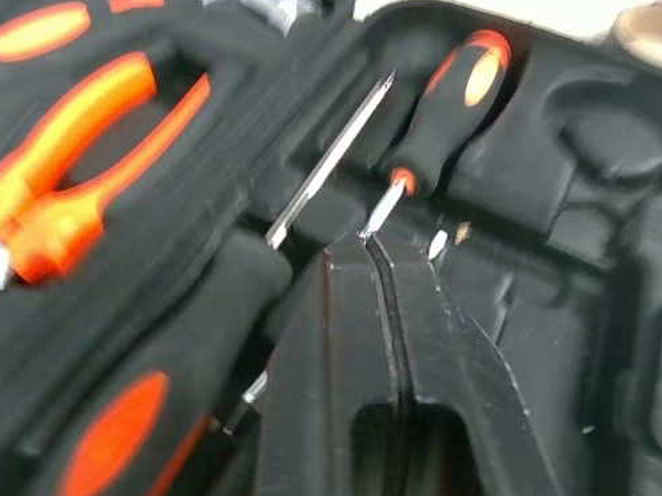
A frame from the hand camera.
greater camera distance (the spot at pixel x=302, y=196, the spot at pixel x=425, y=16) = the spot at pixel x=425, y=16
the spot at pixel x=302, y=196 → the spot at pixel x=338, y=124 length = 3.5 centimetres
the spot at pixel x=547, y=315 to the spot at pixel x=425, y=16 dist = 13.4 centimetres
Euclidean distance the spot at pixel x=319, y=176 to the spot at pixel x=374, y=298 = 10.3 centimetres
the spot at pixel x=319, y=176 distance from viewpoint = 16.8 centimetres
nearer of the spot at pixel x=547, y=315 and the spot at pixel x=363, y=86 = the spot at pixel x=547, y=315
